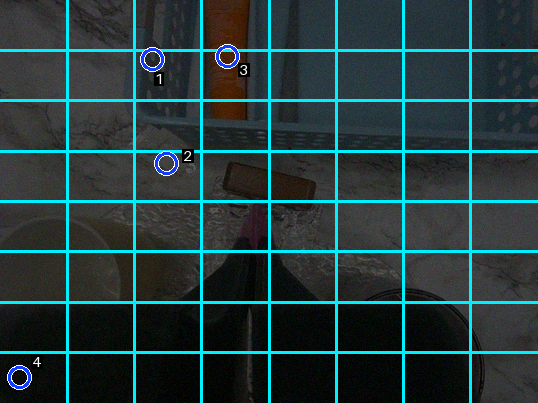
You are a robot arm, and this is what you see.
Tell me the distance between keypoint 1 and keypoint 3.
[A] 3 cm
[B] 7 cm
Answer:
[B] 7 cm
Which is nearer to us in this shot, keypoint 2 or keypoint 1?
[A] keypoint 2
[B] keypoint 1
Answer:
[B] keypoint 1
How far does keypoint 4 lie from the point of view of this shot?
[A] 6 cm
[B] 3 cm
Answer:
[B] 3 cm
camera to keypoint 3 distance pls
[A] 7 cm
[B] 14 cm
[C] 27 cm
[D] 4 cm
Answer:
[C] 27 cm
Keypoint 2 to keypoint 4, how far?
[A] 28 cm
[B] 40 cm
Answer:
[A] 28 cm
